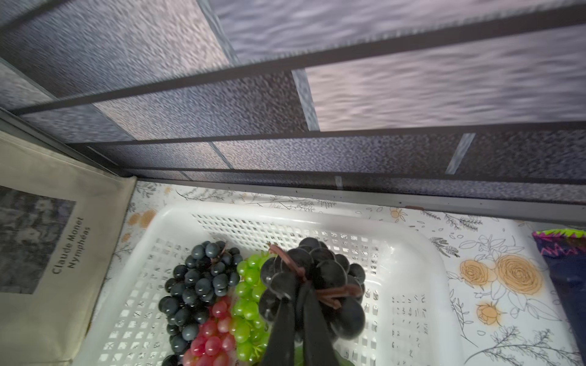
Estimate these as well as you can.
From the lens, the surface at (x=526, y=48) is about 162 millimetres away.
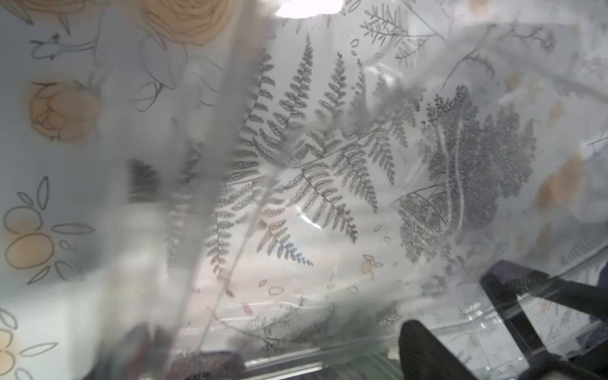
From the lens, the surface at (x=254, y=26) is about 119 millimetres away.
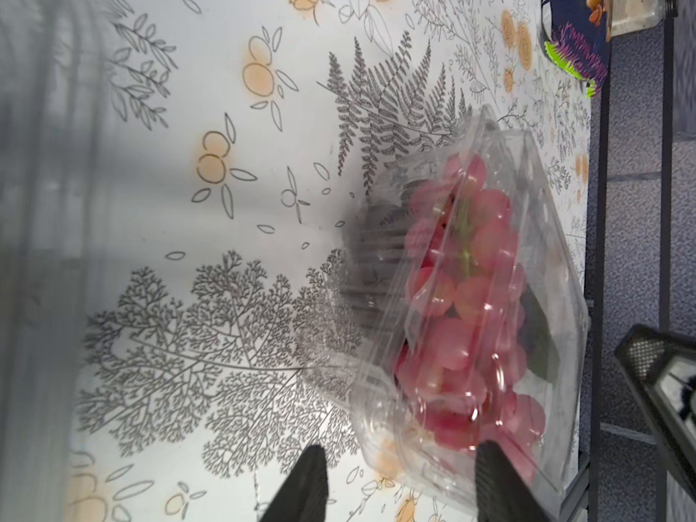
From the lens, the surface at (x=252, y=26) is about 143 millimetres away.
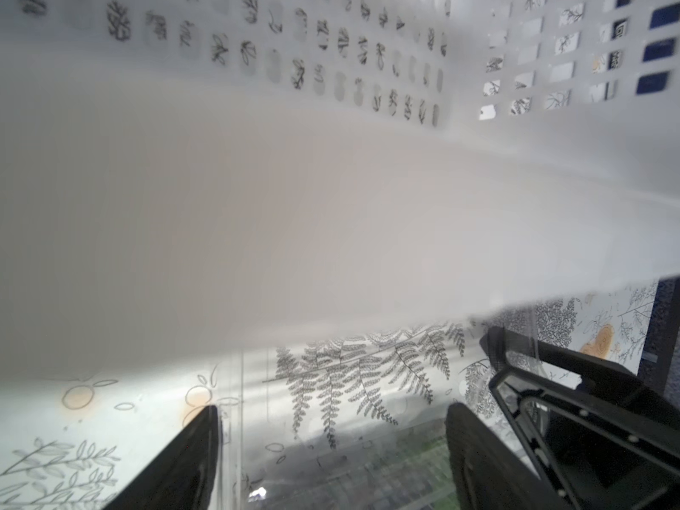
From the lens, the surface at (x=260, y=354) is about 129 millimetres away.
